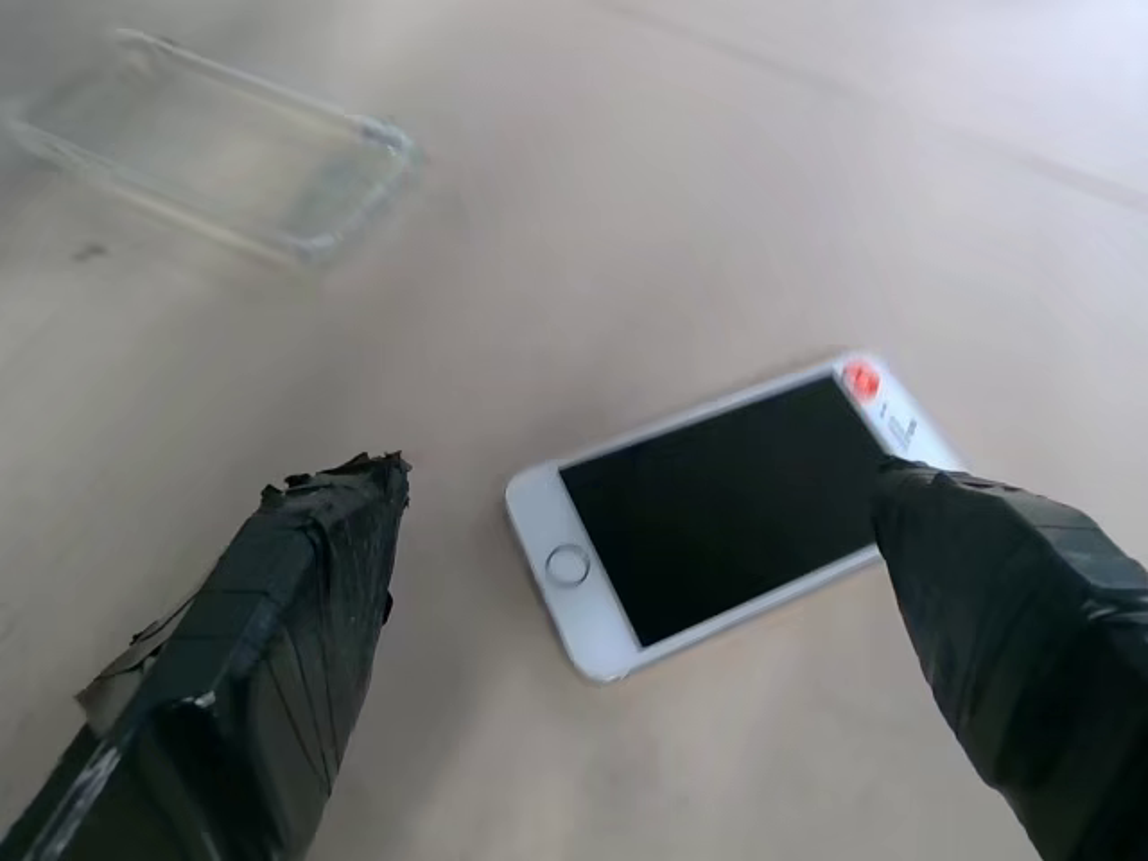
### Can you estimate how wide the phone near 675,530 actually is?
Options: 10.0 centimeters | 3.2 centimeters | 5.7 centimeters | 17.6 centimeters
5.7 centimeters

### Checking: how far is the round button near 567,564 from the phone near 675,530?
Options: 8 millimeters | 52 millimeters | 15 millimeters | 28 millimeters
28 millimeters

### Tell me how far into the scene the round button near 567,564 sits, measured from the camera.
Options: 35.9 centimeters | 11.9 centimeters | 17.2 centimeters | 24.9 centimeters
17.2 centimeters

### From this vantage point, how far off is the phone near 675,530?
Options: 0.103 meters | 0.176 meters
0.176 meters

